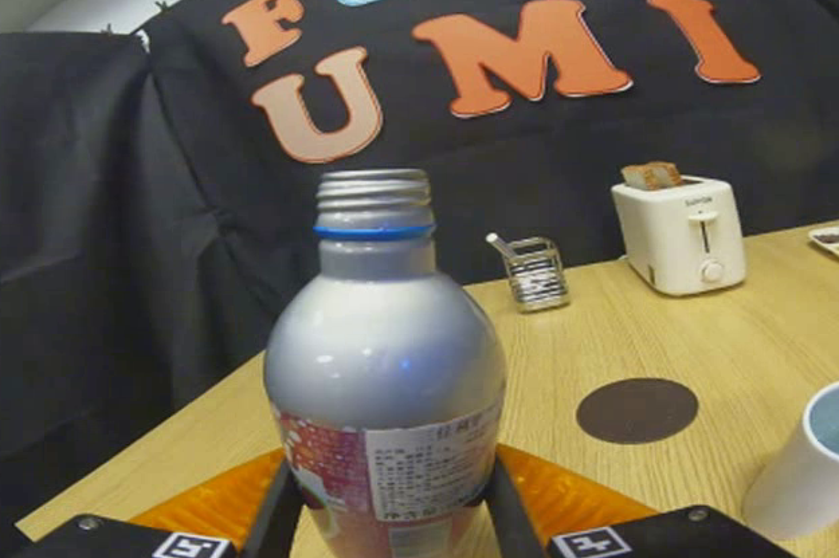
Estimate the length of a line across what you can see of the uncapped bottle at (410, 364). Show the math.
Actual span ≈ 6.1 cm
Endpoints: (271, 403), (498, 341)
Span in the image = √((498 − 271)² + (403 − 341)²) = 235 px
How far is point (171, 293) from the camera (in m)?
1.071
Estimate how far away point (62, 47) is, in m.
0.806
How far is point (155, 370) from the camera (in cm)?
102.9
